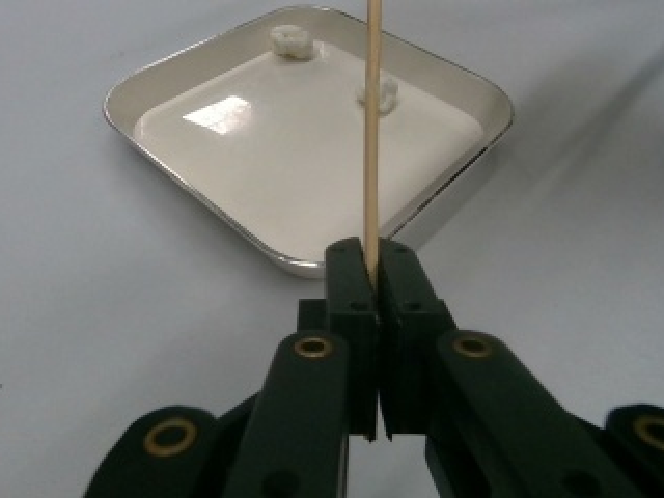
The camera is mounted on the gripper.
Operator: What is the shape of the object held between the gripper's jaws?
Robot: Long, thin and straight
Operator: Depth reading at the surface at 117,185?
Robot: 0.192m
Operator: please estimate depth for the surface at 544,131
Robot: 0.235m
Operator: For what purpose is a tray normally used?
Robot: Holding or carrying items
Operator: Which of the two, the surface at 196,235 or the surface at 140,40, is further from the camera?
Robot: The surface at 140,40
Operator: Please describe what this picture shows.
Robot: A black robotic gripper holds a thin wooden stick in front of a shallow metallic tray containing two small whitish lumps, all above a plain pale surface.
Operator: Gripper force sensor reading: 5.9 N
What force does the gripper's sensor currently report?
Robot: 5.9 N
Operator: Identify the one closer to the camera: the surface at 337,121 or the spot at 84,262.
Robot: The spot at 84,262
